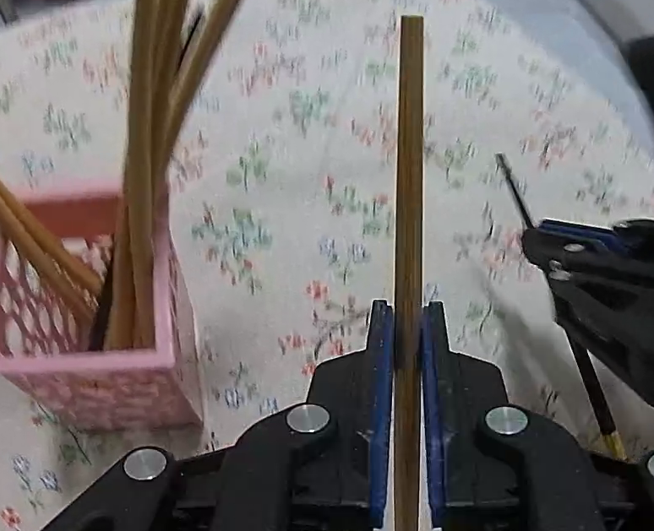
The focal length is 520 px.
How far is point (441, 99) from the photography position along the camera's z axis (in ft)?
1.18

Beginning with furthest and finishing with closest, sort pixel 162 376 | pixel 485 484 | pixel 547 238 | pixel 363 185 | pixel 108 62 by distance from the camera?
pixel 108 62, pixel 363 185, pixel 547 238, pixel 162 376, pixel 485 484

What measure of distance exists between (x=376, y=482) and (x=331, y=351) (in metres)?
0.20

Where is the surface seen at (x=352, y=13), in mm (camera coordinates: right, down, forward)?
(17, -210, 402)

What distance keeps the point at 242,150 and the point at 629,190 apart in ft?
0.92

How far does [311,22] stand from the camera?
39.4cm

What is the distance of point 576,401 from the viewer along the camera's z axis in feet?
0.85

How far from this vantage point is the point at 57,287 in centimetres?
20.5

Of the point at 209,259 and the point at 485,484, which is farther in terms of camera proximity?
the point at 209,259

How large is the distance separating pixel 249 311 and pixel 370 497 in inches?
8.55

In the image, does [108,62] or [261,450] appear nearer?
[261,450]

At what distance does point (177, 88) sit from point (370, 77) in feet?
0.78

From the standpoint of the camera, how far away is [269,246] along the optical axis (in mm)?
300

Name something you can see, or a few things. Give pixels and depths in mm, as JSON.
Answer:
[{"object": "floral tablecloth", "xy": [327, 113], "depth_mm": 345}, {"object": "pink basket", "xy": [82, 316], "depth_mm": 220}, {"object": "wooden chopstick", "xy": [409, 181], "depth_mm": 132}]

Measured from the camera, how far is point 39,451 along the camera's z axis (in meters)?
0.23

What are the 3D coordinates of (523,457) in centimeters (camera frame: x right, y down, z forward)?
(2.8, 3.0, 7.1)

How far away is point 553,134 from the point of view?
1.165 ft

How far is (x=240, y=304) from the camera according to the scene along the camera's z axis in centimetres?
28.3
